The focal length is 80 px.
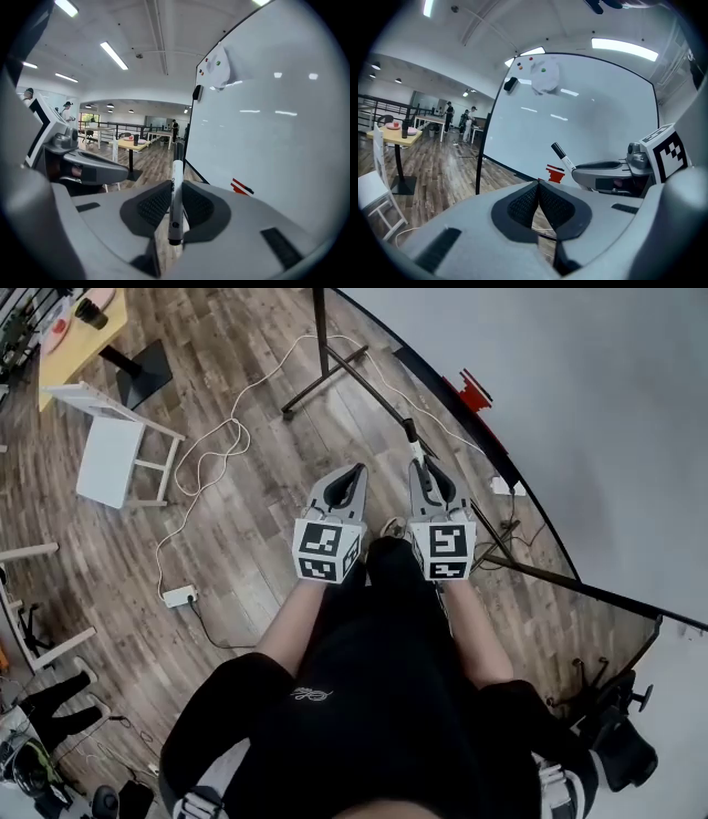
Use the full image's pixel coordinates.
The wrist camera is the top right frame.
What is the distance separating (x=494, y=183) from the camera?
1.426 meters

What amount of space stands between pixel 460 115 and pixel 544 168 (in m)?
4.905

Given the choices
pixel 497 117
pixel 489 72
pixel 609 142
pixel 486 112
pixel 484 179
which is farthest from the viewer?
pixel 486 112

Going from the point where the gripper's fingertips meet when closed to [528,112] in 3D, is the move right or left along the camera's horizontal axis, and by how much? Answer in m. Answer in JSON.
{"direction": "left", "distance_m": 0.055}

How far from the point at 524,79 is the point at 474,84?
2794 millimetres

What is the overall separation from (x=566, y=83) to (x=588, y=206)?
557 millimetres

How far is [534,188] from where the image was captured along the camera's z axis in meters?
0.093

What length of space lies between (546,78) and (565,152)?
46.0 cm

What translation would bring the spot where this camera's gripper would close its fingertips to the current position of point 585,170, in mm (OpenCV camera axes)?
(78, 1, 18)

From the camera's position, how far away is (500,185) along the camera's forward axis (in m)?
1.408

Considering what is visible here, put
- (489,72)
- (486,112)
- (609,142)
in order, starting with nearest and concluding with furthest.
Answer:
(609,142) → (489,72) → (486,112)

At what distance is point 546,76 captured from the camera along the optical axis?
0.449 metres

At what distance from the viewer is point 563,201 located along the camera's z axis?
2.47 inches

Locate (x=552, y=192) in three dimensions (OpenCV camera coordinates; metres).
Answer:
(0.017, 0.056, 0.077)

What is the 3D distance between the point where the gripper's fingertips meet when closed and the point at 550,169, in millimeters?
345

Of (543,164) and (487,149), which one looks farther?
(487,149)

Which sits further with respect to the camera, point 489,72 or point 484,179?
point 489,72

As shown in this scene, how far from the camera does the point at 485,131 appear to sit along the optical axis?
22.41 inches

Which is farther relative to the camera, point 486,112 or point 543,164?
point 486,112

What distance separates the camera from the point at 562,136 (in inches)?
16.58

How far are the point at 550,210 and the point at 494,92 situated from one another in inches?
139.50

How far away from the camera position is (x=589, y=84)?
15.10 inches

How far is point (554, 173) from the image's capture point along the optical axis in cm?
42.2

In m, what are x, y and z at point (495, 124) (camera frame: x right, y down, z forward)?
(-0.289, -0.107, 0.550)

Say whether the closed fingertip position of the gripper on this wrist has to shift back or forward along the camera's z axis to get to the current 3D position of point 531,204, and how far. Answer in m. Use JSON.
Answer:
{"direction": "back", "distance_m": 0.026}

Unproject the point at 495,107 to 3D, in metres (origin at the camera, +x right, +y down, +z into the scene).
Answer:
(-0.303, -0.239, 0.560)

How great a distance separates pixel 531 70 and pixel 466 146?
337.4 centimetres
